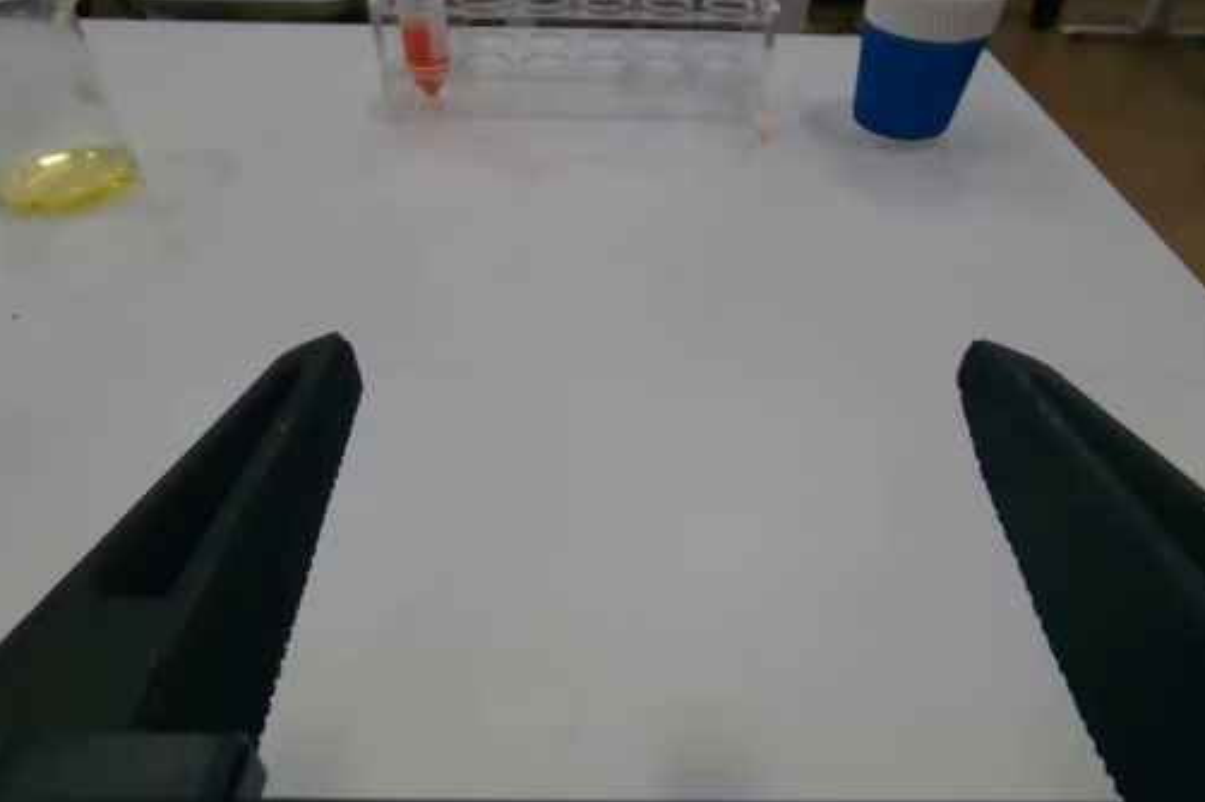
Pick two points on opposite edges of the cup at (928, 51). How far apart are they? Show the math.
Actual span: about 6.4 cm
Endpoints: (863, 43), (977, 57)
Span in pixels = sqrt((977 - 863)^2 + (57 - 43)^2) = 115 px
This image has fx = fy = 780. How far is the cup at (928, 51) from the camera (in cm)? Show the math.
Depth = focal length * actual span / span in pixels = 780 * 6.4 / 115 = 43.4 cm
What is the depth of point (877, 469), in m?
0.300
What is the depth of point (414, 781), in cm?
21.6
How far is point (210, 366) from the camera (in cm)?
33.4
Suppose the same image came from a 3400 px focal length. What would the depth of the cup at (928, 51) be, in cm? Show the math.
Depth = focal length * actual span / span in pixels = 3400 * 6.4 / 115 = 189.2 cm
